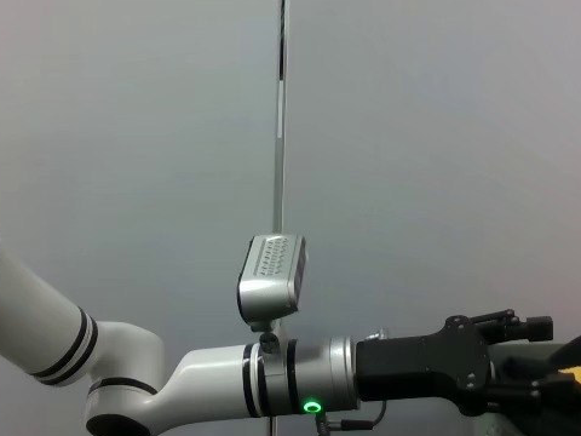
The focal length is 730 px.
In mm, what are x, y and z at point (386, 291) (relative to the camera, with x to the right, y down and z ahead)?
(100, 77, 765)

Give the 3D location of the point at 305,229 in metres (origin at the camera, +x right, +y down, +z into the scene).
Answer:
(0.016, 0.012, 0.751)

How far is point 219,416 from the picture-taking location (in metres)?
0.559

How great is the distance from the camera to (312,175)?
746 millimetres

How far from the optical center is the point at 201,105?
0.732 meters

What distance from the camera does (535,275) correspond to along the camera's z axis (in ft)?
2.554

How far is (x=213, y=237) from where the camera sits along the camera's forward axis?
2.446 ft

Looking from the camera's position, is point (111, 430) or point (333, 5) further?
point (333, 5)

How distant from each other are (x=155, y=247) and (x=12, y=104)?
0.646ft

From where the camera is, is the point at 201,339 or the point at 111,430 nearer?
the point at 111,430

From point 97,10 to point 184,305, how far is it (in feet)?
0.998

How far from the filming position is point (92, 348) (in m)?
0.528

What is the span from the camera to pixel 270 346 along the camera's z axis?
1.827ft

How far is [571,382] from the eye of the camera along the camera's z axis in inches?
20.75

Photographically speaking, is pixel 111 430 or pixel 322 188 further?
pixel 322 188

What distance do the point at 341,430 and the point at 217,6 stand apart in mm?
448

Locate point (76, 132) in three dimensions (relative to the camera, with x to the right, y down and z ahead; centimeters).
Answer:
(-21.2, -8.5, 72.9)

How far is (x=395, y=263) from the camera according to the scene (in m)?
0.763

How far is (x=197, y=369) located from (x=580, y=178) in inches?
17.93

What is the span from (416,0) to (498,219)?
238mm

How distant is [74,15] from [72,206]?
18.7 centimetres
